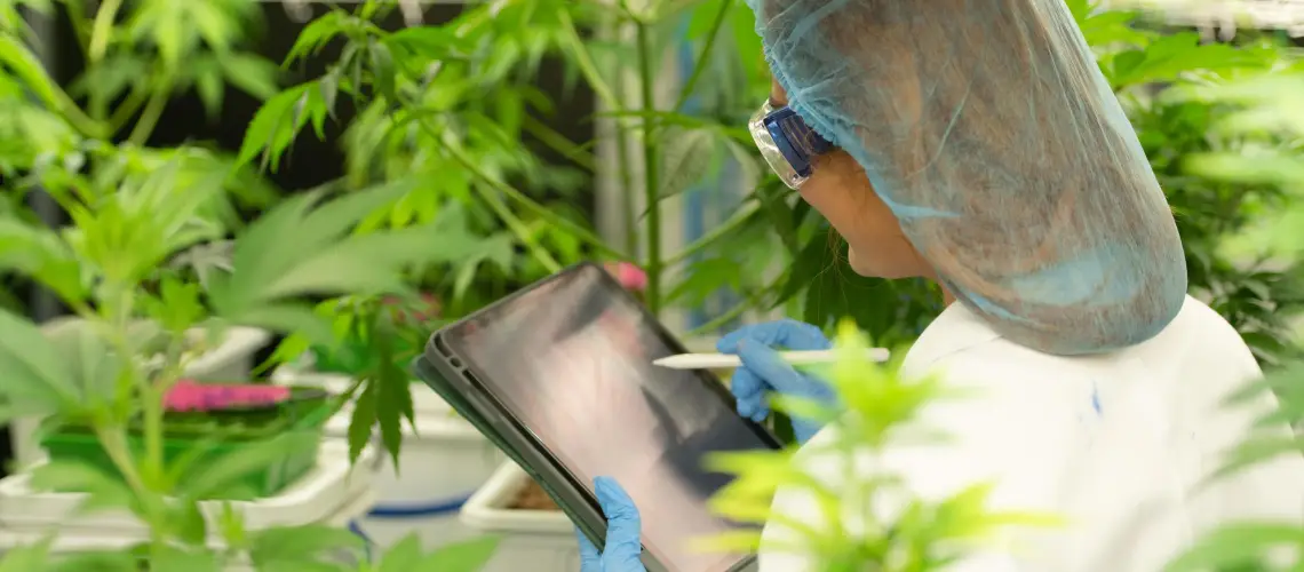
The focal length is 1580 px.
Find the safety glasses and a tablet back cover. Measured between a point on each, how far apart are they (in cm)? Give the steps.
Safety glasses: at (786, 143), depth ≈ 99.3 cm
Tablet back cover: at (493, 435), depth ≈ 104.7 cm
Gap in the image plane ≈ 26.7 cm
Depth gap = 104.7 - 99.3 = 5.4 cm
Straight-line distance = sqrt(gap in the image plane^2 + depth gap^2) = sqrt(26.7^2 + 5.4^2) = 27.2 cm
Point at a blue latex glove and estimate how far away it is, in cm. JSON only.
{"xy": [774, 368], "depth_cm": 115.8}
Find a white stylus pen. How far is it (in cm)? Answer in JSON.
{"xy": [736, 362], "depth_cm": 111.3}
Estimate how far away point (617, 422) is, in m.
1.14
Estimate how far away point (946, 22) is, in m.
0.89
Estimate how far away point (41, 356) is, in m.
0.78
